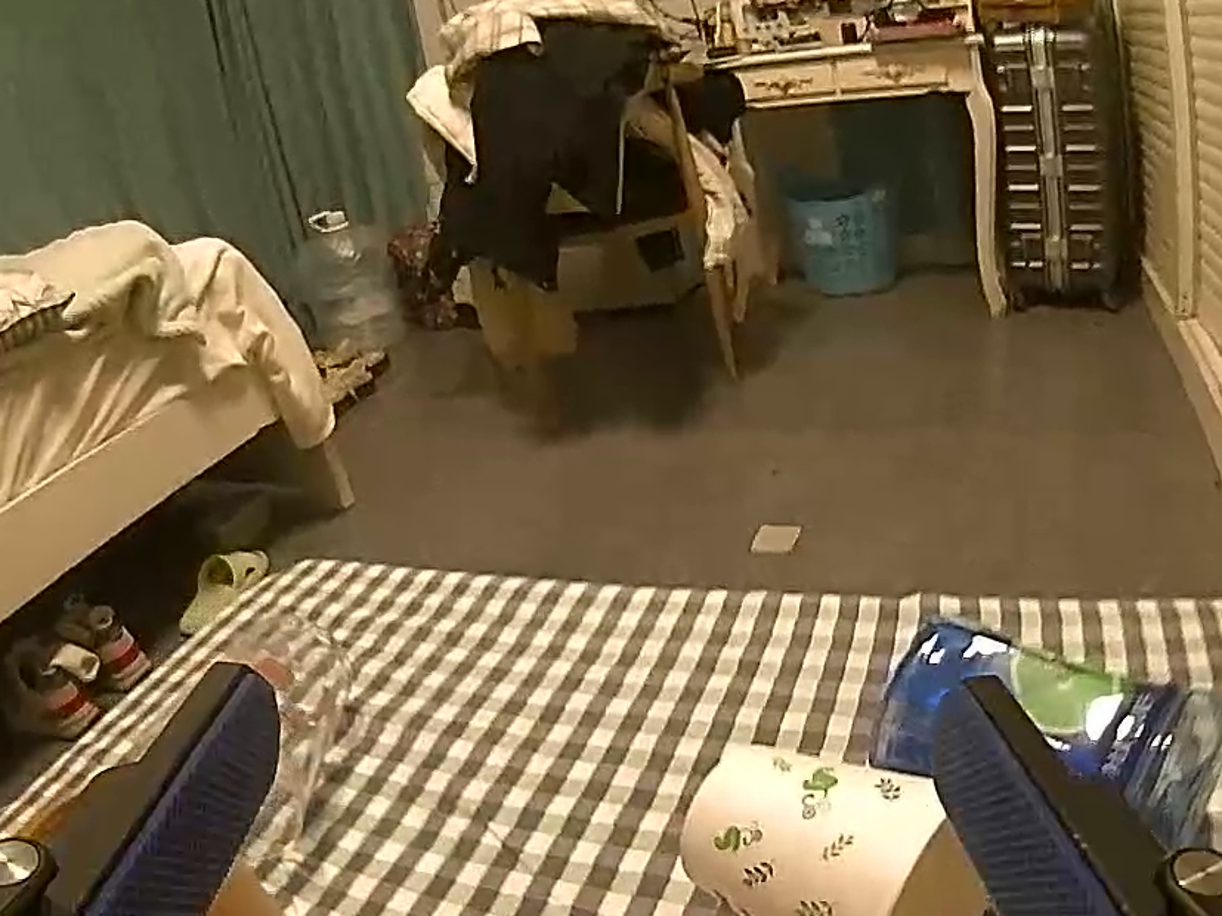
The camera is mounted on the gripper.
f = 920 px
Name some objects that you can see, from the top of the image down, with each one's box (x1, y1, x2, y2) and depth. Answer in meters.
black suitcase: [983, 22, 1138, 307]; 2.052 m
wooden chair: [421, 64, 739, 380]; 1.840 m
blue trash bin: [782, 176, 897, 295]; 2.471 m
clear plastic cup: [225, 607, 358, 852]; 0.440 m

